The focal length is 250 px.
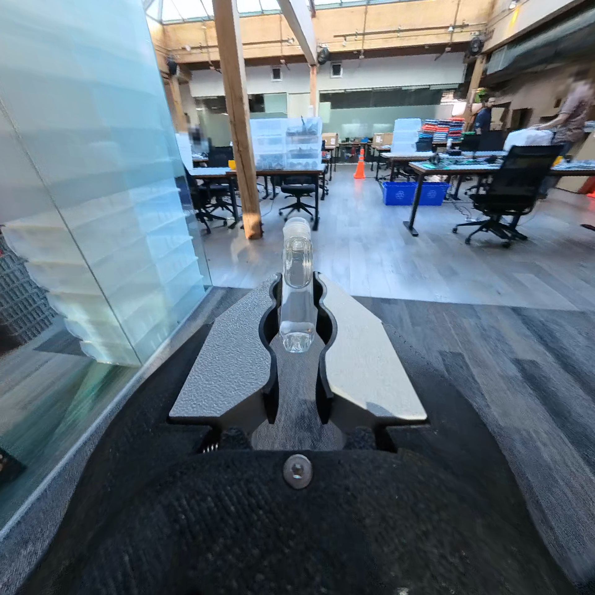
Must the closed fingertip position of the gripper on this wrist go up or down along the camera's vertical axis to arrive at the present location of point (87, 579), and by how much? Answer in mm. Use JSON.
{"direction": "down", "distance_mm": 57}

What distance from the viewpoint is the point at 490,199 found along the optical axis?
272.0cm

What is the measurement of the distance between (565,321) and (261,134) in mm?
3309

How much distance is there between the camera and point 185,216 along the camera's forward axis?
181.1 cm

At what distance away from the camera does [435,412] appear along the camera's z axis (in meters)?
0.06

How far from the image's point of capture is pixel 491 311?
6.148 ft

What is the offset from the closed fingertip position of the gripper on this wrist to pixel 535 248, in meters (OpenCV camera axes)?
(2.662, -0.531, 2.638)

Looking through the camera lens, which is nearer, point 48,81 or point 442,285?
point 48,81

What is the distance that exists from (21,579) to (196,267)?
1.66m

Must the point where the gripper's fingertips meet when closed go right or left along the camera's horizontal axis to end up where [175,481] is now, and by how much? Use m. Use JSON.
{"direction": "left", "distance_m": 0.023}

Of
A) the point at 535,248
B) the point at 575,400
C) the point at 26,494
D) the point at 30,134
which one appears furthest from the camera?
the point at 535,248

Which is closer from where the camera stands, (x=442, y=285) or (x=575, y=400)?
(x=575, y=400)

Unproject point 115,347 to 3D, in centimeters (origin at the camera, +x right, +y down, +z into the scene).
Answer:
(-106.0, 29.3, 145.1)

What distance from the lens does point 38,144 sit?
0.91 meters

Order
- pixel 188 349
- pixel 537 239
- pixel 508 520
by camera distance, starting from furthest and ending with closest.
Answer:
pixel 537 239
pixel 188 349
pixel 508 520

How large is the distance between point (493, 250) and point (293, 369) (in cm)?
276.3

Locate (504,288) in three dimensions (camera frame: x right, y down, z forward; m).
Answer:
(1.773, -0.073, 2.136)

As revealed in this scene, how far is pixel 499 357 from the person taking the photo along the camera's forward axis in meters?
1.50

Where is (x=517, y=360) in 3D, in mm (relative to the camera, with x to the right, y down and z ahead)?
(1303, 372, 1482)

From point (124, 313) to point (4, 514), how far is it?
85.0 centimetres

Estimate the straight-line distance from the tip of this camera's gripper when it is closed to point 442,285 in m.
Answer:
2.40

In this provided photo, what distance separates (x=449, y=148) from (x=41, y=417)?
20.927ft

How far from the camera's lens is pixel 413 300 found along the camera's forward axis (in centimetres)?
202.5

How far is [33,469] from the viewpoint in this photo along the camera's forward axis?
41.37 inches

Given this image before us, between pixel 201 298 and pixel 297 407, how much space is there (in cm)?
127.9

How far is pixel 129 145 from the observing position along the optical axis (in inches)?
50.66

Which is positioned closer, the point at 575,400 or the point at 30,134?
the point at 30,134
